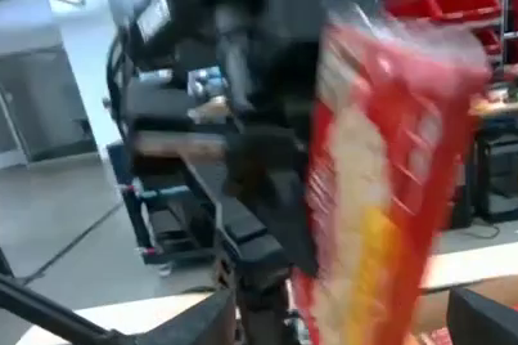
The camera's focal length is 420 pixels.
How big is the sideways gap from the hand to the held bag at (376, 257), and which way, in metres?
right 0.017 metres
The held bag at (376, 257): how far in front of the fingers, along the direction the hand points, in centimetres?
4.3 centimetres
